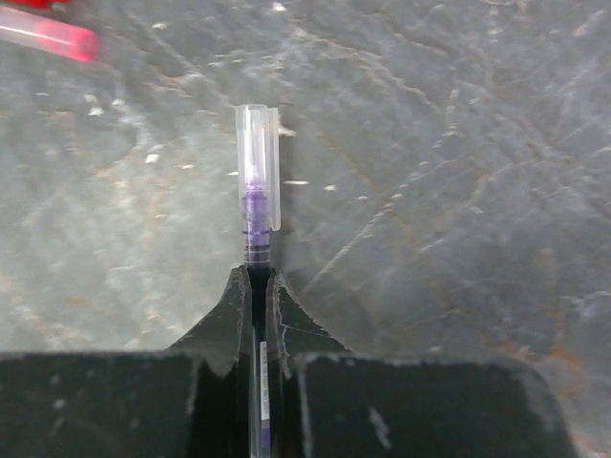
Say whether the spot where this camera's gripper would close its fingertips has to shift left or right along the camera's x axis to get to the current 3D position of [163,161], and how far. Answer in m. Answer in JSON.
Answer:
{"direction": "left", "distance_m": 0.041}

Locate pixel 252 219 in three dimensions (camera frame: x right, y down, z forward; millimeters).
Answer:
(-19, -3, 143)

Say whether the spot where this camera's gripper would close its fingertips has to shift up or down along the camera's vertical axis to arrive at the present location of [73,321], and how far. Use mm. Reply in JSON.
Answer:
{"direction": "down", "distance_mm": 21}

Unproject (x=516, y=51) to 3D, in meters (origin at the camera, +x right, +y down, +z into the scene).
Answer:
(0.075, -0.064, 0.155)

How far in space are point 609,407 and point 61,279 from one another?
213 mm

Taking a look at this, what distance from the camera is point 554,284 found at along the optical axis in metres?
0.156

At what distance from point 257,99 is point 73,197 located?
3.37 inches

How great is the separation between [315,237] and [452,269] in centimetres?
5.2

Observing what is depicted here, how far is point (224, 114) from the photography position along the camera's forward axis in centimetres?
15.9

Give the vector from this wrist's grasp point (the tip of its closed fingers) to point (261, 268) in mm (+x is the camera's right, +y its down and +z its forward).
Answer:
(1, -4, -9)

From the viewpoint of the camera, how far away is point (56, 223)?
0.533 ft

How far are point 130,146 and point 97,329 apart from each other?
7.7 cm

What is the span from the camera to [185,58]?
0.524ft

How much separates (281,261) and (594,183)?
115 mm

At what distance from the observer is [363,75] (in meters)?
0.157

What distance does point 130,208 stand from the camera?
6.34 inches

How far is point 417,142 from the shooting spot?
0.157 metres

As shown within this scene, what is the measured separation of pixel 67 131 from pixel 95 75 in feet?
0.084

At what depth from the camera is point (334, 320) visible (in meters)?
0.159

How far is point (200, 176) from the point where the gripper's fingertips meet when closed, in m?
0.047

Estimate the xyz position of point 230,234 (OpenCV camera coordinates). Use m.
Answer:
(-0.030, 0.002, 0.160)

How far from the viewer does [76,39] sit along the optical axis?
0.501 feet
